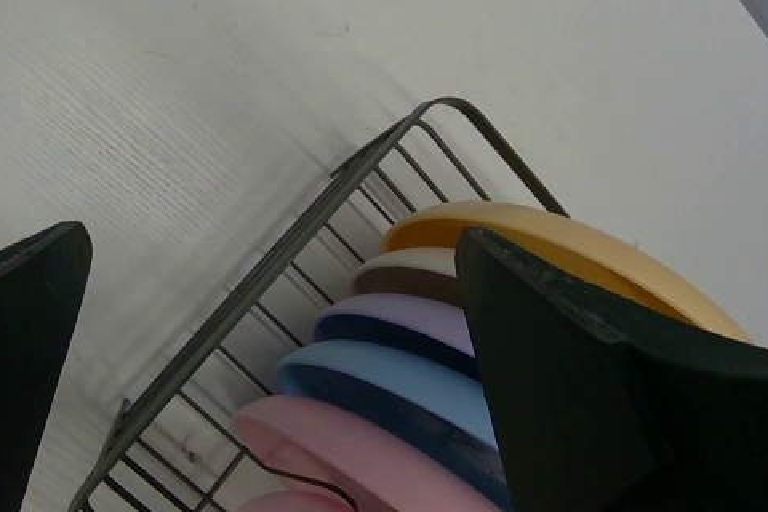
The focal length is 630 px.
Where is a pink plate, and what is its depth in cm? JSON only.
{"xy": [407, 496], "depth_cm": 20.3}
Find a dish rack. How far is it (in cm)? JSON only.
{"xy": [151, 474], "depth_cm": 32.7}
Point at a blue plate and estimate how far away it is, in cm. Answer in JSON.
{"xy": [404, 392], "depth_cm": 22.2}
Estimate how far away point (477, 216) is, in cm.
26.1
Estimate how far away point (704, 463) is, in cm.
6.2
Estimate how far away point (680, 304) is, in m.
0.22
